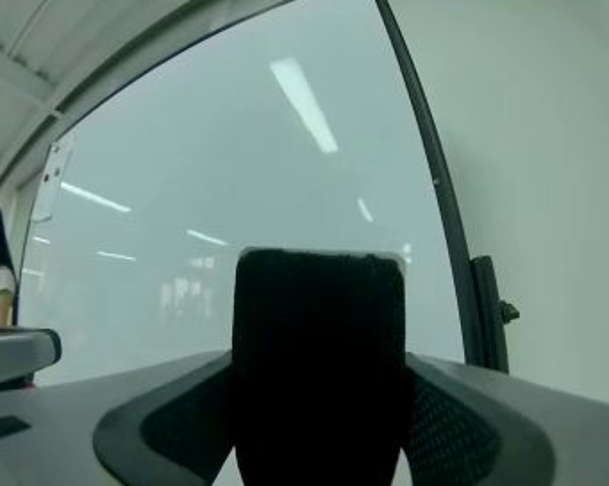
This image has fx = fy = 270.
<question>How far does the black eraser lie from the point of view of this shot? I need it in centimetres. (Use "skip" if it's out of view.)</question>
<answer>7 cm</answer>
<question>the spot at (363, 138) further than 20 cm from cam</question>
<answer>yes</answer>
